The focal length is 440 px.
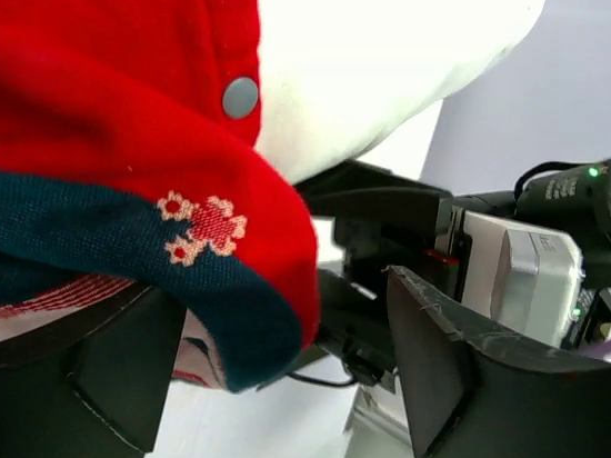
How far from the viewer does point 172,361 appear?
13.4 cm

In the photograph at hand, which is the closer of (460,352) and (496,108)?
(460,352)

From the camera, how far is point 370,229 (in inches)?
10.04

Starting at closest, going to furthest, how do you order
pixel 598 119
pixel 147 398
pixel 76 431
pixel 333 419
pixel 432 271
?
pixel 76 431, pixel 147 398, pixel 432 271, pixel 598 119, pixel 333 419

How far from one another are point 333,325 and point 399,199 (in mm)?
84

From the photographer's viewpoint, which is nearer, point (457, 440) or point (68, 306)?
point (457, 440)

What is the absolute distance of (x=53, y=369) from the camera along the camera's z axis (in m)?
0.07

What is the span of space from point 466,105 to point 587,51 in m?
0.19

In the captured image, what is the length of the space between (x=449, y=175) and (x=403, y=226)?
2.062ft

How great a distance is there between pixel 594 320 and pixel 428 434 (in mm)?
269

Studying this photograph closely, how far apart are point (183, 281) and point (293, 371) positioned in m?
0.55

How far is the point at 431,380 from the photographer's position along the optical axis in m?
0.10

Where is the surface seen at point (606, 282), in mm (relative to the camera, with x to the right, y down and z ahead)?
(171, 31, 247)

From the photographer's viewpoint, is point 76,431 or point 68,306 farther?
point 68,306

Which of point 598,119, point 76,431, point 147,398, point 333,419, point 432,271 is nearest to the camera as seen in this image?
point 76,431

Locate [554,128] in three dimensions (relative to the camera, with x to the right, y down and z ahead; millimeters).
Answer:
(404, -163, 703)

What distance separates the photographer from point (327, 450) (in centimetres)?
87.2

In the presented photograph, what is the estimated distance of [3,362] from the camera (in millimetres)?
67

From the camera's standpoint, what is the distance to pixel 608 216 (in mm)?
214

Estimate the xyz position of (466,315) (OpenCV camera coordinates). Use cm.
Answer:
(3.6, 1.9, 9.8)

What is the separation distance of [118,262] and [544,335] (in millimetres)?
154

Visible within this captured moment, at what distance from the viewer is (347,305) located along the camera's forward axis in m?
0.25

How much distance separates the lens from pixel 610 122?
0.66 m
